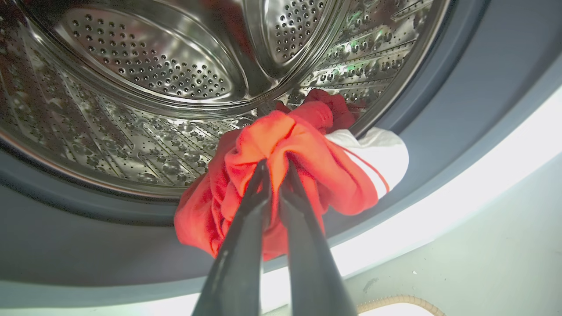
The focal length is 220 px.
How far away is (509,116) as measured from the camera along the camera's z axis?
153 mm

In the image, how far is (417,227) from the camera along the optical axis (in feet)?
0.821

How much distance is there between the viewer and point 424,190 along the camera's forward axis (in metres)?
0.198

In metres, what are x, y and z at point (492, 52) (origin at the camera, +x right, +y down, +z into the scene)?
(0.164, -0.077, 0.159)

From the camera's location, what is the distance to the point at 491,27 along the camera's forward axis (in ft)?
0.514

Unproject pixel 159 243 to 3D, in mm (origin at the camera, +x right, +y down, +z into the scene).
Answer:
(-91, 69, 163)

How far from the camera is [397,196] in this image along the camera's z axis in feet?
0.689

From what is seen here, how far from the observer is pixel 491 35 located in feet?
0.516

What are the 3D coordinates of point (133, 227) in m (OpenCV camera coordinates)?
(-0.108, 0.056, 0.159)

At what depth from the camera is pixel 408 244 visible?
280mm

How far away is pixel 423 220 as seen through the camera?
9.42 inches

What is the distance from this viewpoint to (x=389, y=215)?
0.213 meters
